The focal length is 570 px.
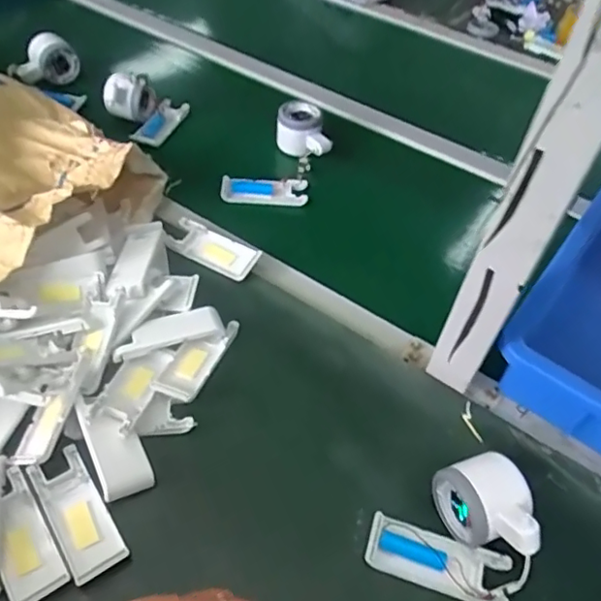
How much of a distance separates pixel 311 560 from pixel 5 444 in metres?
0.263

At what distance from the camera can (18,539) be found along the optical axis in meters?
0.418

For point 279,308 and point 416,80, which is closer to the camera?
point 279,308

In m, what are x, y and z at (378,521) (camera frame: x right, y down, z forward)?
(0.060, 0.170, 0.436)

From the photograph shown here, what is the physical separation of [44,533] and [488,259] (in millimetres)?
388

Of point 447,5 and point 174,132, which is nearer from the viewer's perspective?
point 174,132

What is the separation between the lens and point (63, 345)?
524mm

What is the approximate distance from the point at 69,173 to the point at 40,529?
0.355m

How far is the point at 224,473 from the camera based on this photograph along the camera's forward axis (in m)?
0.466

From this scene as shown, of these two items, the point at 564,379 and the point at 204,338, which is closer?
the point at 564,379

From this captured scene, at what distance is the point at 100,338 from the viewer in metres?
0.531

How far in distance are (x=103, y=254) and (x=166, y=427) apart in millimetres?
205

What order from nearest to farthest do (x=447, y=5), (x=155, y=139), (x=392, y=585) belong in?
(x=392, y=585) < (x=155, y=139) < (x=447, y=5)

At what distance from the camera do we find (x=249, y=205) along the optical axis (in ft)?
2.350

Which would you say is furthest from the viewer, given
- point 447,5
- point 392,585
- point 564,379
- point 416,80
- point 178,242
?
point 416,80

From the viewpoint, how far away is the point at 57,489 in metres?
0.445

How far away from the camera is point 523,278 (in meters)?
0.406

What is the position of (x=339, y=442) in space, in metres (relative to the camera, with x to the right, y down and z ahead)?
(0.033, 0.120, 0.480)

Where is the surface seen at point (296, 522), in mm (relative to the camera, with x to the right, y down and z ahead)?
(-3, 175, 446)

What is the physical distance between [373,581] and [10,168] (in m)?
0.536

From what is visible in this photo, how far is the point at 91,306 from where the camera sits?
54.2 centimetres

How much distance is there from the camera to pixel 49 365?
0.492 meters

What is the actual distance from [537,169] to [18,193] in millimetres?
480
